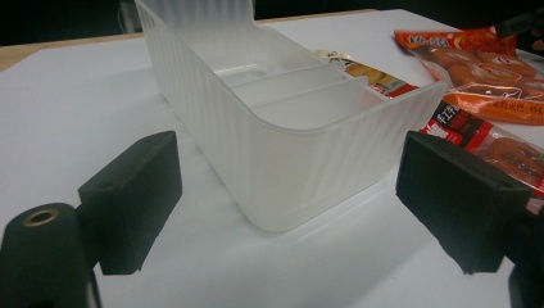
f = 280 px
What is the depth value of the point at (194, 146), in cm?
I'd estimate 23.7 centimetres.
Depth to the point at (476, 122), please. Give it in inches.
It's about 10.7 inches away.
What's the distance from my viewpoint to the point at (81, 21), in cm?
Maybe 172.7 centimetres.
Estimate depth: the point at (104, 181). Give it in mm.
Roughly 68 millimetres from the viewpoint.
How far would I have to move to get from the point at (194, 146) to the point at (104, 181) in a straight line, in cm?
Somewhere around 17.1 centimetres.
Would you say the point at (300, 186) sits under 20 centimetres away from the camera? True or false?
true
